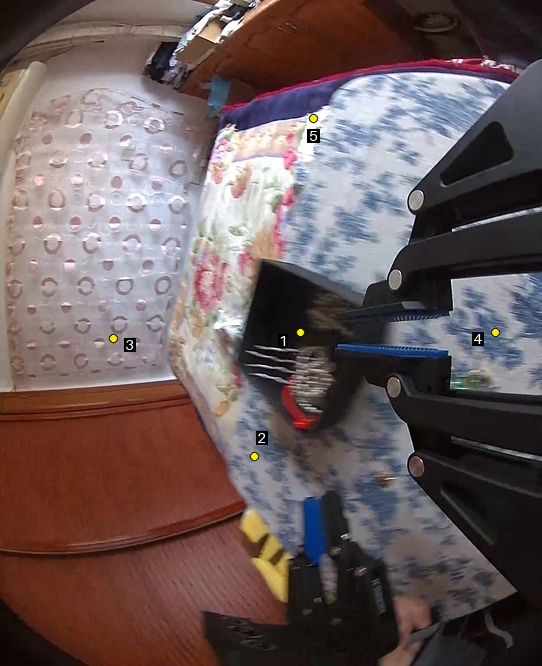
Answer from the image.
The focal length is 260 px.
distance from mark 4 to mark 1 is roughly 19.0 centimeters
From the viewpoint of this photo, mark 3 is 178.2 centimeters away.
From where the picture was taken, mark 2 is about 37.6 centimeters away.
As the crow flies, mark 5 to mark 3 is 202.3 centimeters.
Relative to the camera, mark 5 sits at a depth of 56.9 centimeters.
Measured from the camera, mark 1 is 27.2 centimeters away.
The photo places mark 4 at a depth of 13.8 centimeters.
